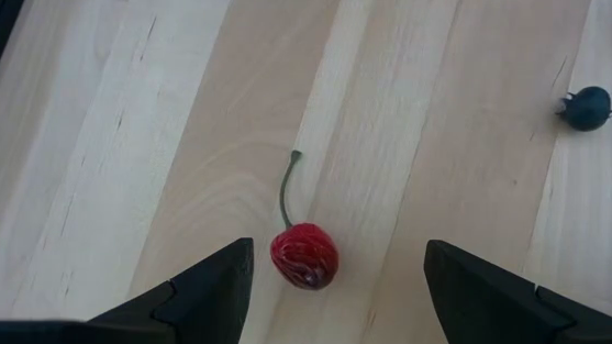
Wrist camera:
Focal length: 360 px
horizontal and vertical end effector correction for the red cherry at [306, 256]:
1 centimeter left and 0 centimeters down
